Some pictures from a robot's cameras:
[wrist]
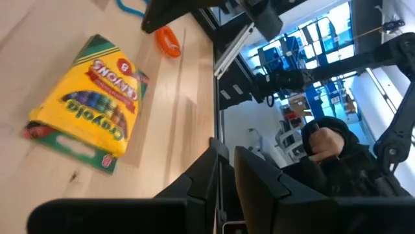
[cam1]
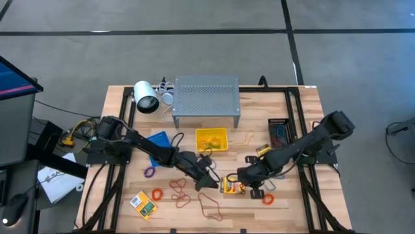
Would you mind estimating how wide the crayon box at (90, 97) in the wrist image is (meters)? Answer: 0.071 meters.
